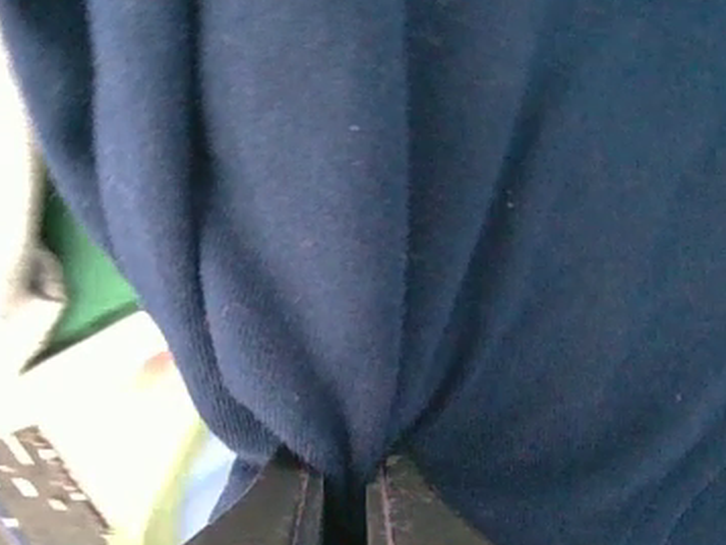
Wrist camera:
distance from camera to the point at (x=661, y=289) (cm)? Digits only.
16
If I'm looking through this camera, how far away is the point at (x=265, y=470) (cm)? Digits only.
12
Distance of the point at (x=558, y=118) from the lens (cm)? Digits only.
15
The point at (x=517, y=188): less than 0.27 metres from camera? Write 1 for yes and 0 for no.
1
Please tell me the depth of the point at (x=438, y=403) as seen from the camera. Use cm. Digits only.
14
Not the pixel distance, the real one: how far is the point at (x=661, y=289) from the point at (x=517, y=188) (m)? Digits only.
0.04
